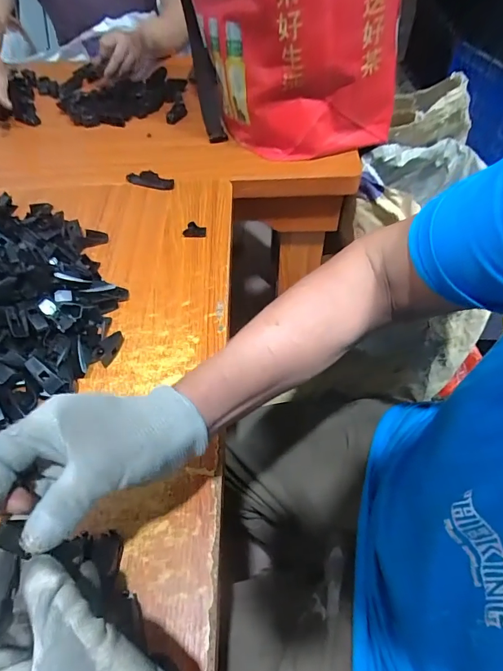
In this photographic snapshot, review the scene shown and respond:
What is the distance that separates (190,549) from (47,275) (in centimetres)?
32.7

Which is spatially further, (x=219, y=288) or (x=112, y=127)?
(x=112, y=127)

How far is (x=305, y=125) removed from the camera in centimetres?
63.3

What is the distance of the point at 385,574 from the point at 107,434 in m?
0.269

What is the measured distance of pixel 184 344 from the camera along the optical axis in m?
0.439

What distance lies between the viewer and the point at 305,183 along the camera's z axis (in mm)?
654

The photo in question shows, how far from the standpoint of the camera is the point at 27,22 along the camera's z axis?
1.133 metres

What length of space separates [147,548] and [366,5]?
0.672 meters

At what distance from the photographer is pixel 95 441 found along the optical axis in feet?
0.750

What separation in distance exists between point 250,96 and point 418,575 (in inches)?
25.18

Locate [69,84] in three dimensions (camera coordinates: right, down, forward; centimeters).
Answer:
(-36.6, -48.9, 83.6)

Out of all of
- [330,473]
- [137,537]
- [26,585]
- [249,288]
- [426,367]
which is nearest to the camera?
[26,585]

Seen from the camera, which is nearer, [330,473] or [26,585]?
[26,585]

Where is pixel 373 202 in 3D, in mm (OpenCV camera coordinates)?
(207, -218, 718)

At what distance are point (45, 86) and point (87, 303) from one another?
0.636 m

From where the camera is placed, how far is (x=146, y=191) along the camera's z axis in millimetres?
619

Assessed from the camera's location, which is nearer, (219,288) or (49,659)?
(49,659)

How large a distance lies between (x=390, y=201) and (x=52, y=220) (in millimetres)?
515

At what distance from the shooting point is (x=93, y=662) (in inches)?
6.55

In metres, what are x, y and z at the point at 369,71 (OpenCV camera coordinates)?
(0.163, -0.363, 0.606)

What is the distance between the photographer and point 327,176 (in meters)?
0.648

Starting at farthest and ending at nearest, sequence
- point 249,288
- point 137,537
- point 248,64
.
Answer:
point 249,288 > point 248,64 > point 137,537

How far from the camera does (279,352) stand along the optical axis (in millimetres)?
306
